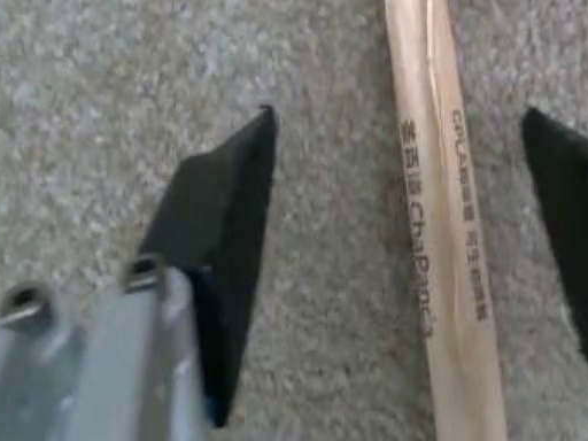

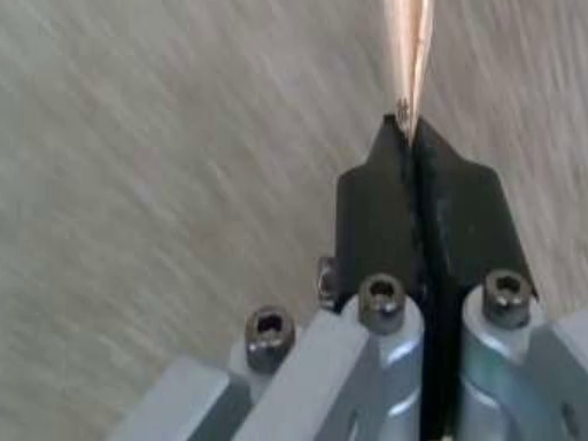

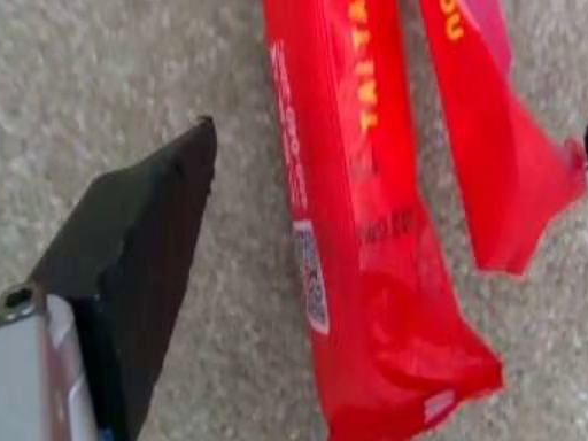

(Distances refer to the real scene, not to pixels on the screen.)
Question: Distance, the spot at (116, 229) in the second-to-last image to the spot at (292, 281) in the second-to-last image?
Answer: roughly 70 mm

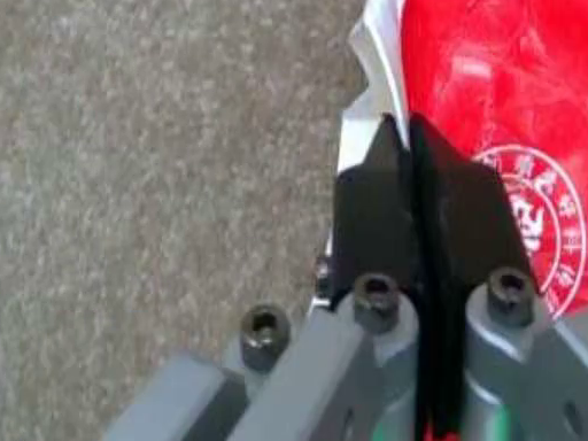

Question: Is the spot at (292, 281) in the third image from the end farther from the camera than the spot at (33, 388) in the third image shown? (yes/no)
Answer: yes

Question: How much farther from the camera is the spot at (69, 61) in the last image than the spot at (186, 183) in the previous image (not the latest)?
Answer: 101 mm

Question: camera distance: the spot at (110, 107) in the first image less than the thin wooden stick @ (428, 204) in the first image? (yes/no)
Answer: no

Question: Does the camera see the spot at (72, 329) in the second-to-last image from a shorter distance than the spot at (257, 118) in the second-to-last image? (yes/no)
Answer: yes

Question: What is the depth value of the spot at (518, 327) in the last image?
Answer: roughly 88 mm

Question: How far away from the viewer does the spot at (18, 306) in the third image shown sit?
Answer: roughly 85 mm

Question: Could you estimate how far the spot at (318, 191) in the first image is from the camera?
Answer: roughly 174 mm

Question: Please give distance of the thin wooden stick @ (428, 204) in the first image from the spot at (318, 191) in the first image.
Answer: roughly 39 mm

